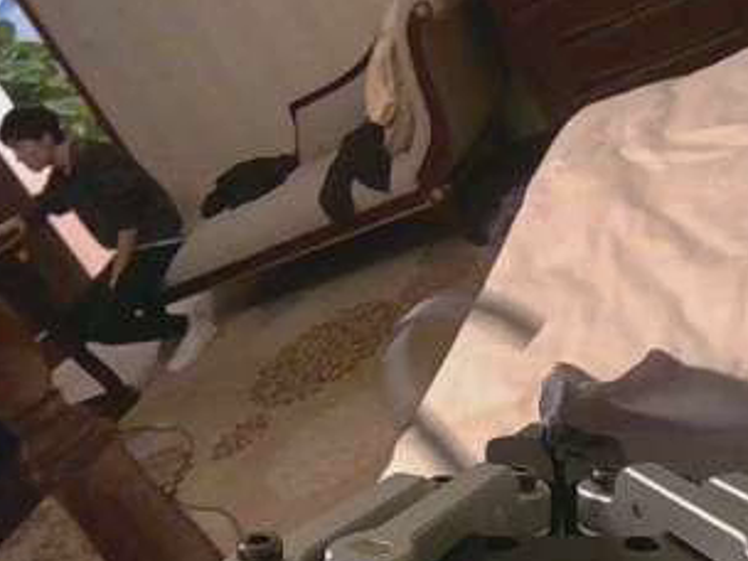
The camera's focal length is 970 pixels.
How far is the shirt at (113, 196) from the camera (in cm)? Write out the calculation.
Real size ≈ 53.1 cm
Endpoints: (53, 173), (181, 223)
Size in the image = √((181 − 53)² + (223 − 173)²) = 137 px
Distance = focal length × real size / size in the image = 970 × 53.1 / 137 = 376.0 cm
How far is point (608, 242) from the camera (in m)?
1.282
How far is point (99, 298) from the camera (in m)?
3.823
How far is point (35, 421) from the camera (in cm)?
90.4
